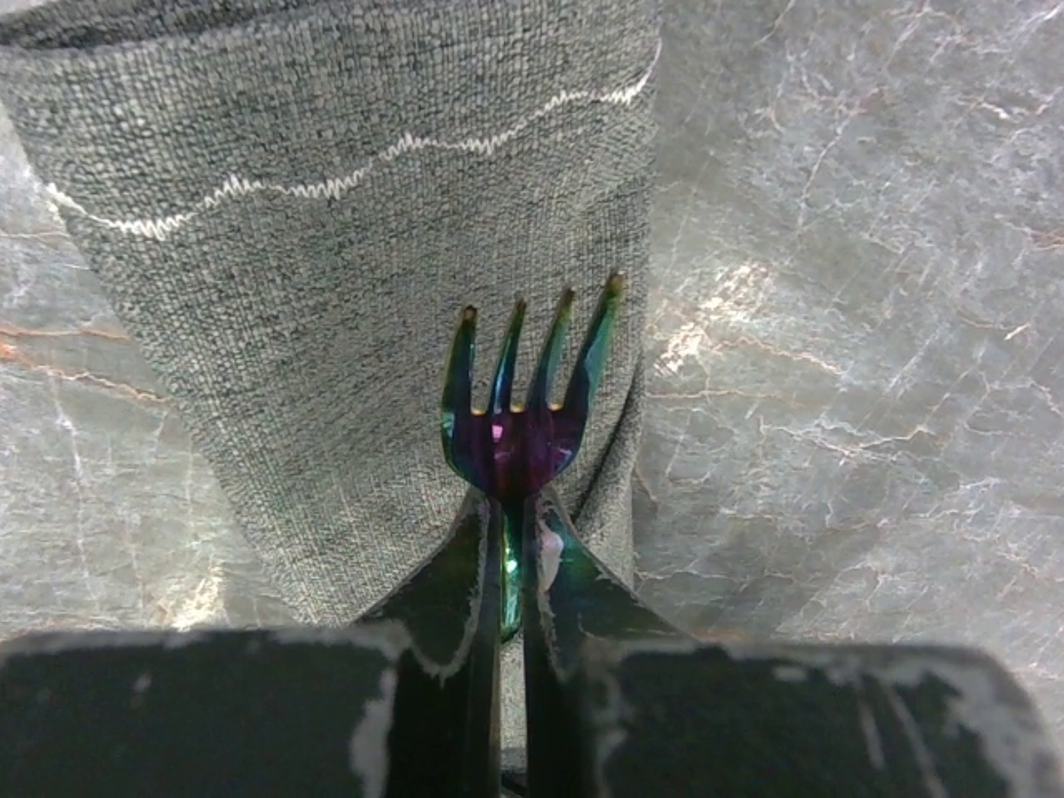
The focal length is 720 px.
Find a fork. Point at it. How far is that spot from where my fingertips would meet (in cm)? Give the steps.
Where the fingertips would meet: pixel (513, 491), depth ≈ 14.9 cm
Fork: pixel (509, 441), depth ≈ 13.2 cm
Ahead = object depth - fingertip depth = 13.2 - 14.9 = -1.7 cm
Right of the fingertips ≈ -0.1 cm
Down from the fingertips ≈ -1.1 cm
Straight-line distance = √(ahead² + right² + down²) = √((-1.7)² + (-0.1)² + (-1.1)²) = 2.0 cm
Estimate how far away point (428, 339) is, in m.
0.132
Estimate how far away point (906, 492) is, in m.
0.227
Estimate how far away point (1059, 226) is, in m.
0.177
